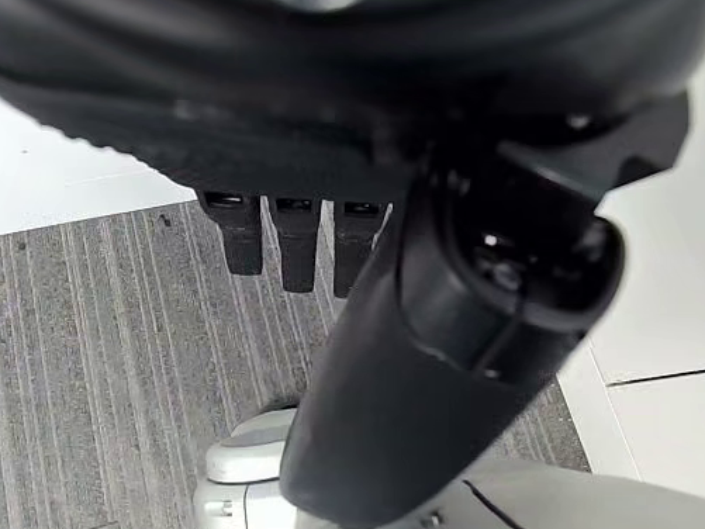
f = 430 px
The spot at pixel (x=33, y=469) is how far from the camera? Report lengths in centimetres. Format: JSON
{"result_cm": 55}
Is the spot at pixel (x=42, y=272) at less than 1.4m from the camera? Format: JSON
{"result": true}
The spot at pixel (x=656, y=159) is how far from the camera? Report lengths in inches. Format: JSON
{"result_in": 2}
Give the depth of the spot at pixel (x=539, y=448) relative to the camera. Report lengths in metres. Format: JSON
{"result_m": 0.62}
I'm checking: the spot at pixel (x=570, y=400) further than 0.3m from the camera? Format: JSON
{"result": true}
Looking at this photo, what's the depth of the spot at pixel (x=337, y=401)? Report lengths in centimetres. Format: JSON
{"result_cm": 7}
